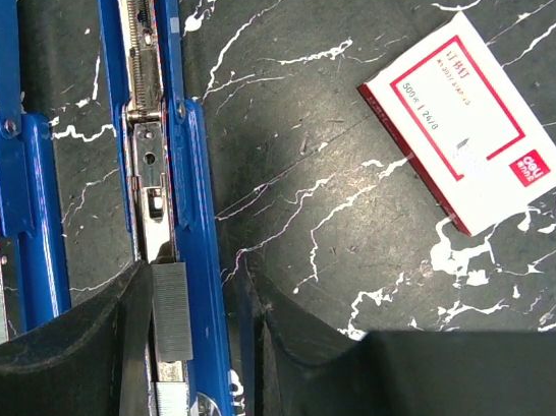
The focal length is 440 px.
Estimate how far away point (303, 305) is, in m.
0.18
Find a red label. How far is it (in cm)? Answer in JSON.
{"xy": [531, 168], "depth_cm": 15.1}
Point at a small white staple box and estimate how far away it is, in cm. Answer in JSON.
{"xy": [450, 107], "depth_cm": 15.2}
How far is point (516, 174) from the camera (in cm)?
15.2
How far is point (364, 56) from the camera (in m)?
0.16
